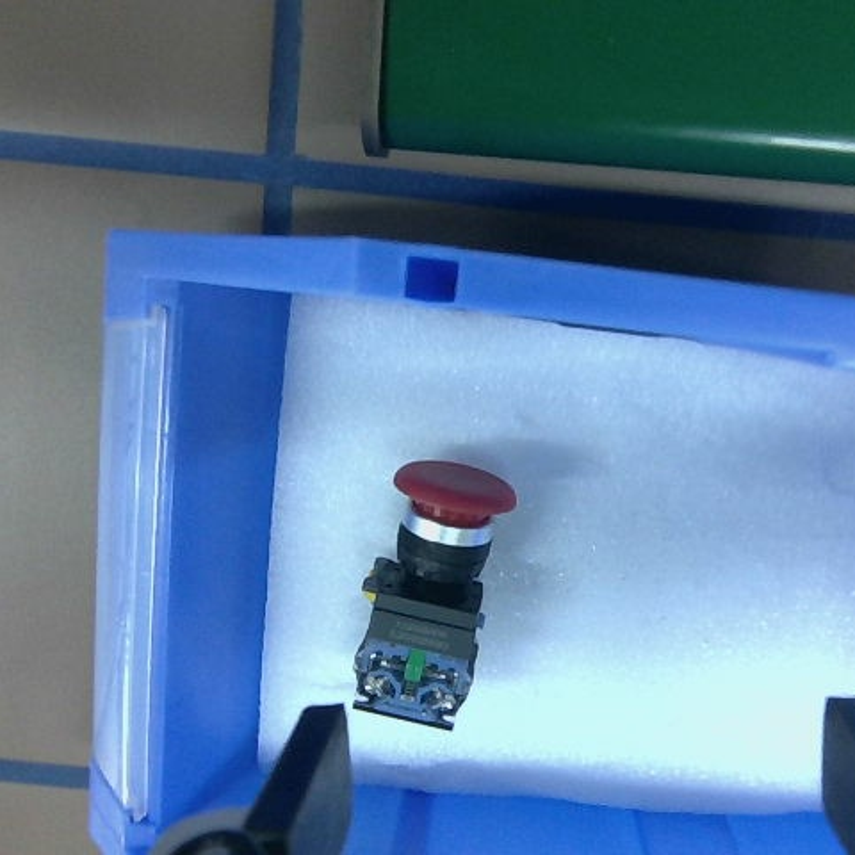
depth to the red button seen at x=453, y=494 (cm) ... 25
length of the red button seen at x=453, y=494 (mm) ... 35
